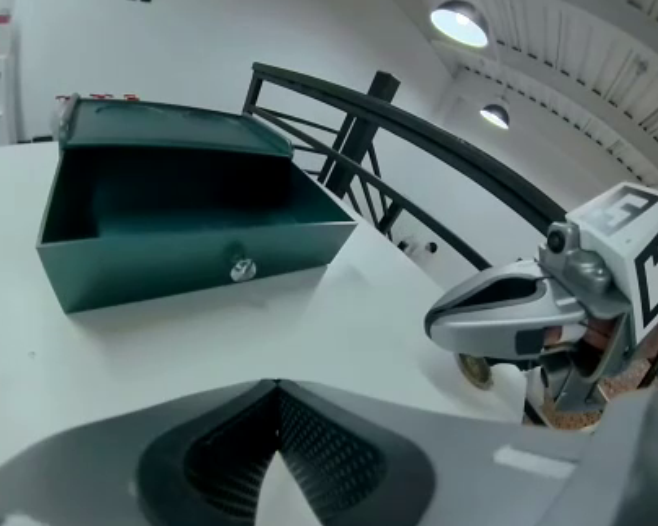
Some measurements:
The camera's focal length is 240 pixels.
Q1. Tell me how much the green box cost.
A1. I can't tell its price from the photo.

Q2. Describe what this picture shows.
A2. A dark green open box with a clear knob sits on a white table, with gripper fingers in the foreground, another grey gripper at the right, and a black metal frame behind.

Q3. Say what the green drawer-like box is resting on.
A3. The green box is resting on a white table.

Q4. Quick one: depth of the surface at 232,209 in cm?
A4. 24.8 cm

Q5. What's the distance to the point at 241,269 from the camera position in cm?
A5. 15.6 cm

